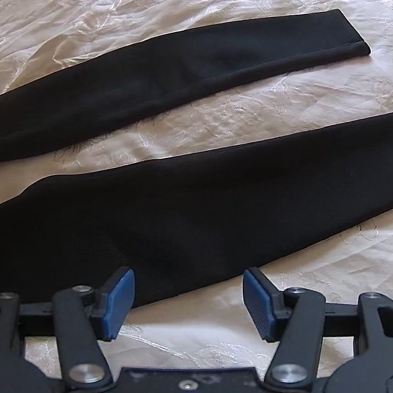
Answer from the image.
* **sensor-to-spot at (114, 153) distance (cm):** 35
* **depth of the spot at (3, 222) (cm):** 31
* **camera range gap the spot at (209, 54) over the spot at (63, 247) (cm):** 9
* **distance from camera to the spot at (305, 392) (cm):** 5
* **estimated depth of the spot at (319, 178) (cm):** 31
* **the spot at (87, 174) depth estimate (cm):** 33
